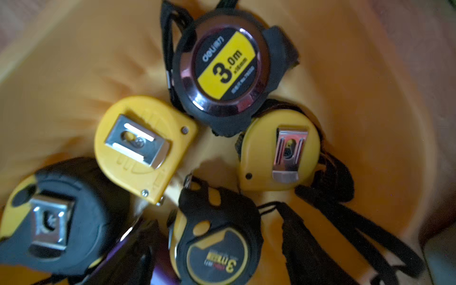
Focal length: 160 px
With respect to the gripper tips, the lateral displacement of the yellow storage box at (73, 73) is 8.2 cm left.
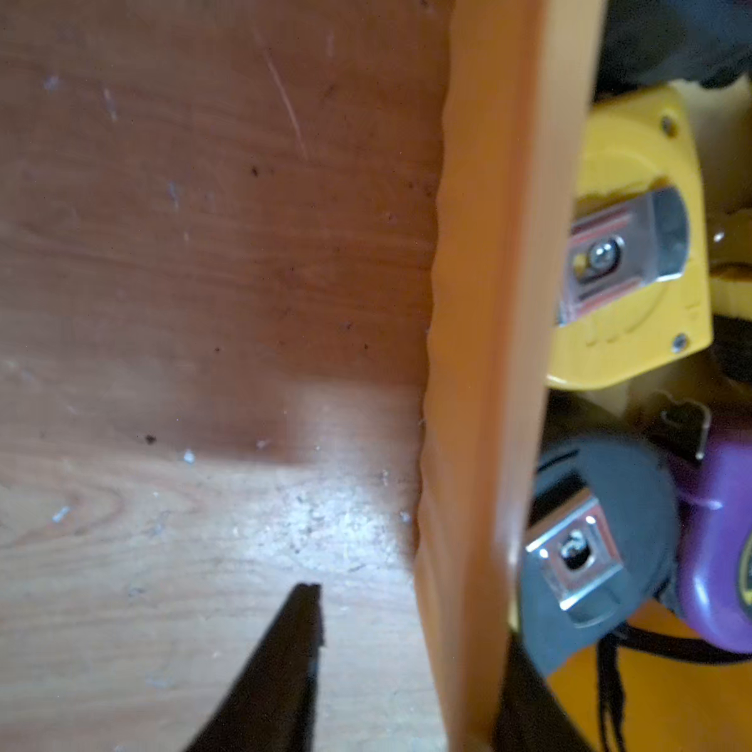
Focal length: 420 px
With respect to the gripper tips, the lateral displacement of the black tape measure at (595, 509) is 5.0 cm right.
